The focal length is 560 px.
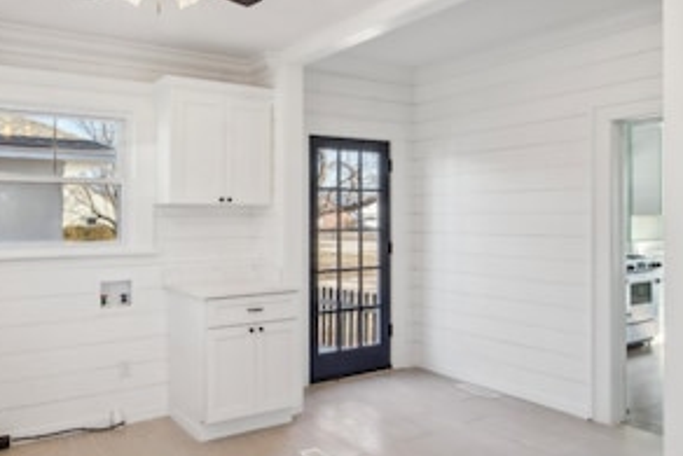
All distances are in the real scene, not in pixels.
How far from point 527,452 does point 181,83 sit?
322cm

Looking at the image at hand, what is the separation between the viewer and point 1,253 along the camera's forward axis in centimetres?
316

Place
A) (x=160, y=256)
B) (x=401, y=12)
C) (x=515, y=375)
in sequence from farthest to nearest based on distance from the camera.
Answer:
(x=515, y=375)
(x=160, y=256)
(x=401, y=12)

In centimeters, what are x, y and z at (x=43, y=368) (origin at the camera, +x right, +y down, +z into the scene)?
(-196, 92, 331)

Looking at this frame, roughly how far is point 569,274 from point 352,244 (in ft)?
5.68

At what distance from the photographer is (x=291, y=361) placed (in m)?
3.84

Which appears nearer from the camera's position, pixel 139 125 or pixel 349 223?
pixel 139 125

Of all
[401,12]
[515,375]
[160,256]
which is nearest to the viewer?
[401,12]

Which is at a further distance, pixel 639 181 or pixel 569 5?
pixel 639 181

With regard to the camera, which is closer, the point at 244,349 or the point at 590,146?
the point at 244,349

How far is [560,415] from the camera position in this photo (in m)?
4.32

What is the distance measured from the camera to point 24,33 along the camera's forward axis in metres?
3.31

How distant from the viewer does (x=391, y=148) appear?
5.40 metres

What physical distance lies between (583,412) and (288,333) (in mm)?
2179

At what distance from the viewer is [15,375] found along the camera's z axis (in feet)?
10.5

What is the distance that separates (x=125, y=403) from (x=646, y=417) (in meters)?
3.72

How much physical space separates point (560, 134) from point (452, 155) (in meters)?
0.98

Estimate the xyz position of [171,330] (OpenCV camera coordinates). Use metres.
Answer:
(-1.24, 0.74, 3.80)

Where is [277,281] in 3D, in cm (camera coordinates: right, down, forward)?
(-52, 40, 408)

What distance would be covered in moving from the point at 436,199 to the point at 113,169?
9.64ft

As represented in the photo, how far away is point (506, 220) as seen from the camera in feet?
15.7

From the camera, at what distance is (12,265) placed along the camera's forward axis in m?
3.22

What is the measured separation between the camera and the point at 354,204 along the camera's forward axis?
204 inches
